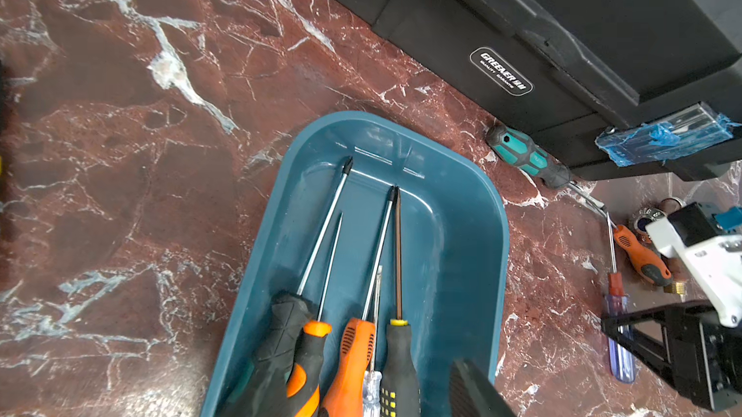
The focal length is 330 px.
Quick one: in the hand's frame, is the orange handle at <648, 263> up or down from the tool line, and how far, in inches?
In the end effector's frame, the vertical correction needed to align with the orange handle at <648, 263> is 5.8 in down.

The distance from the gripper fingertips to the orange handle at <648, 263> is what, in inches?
Close to 16.4 in.

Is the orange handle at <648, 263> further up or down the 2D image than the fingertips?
In the 2D image, the orange handle at <648, 263> appears further up.

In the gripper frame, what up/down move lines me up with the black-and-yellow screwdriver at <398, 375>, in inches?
The up/down move of the end effector in its own frame that lines it up with the black-and-yellow screwdriver at <398, 375> is 5.0 in down.

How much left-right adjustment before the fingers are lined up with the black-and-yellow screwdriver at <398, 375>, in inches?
Approximately 0.9 in right.

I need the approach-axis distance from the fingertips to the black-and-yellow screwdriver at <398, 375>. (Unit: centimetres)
Approx. 8.8 cm.

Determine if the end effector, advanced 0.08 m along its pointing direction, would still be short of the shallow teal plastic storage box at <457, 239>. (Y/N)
Y

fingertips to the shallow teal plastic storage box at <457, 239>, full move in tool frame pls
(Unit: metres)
The gripper should go 0.075 m right, 0.069 m down and 0.160 m forward.

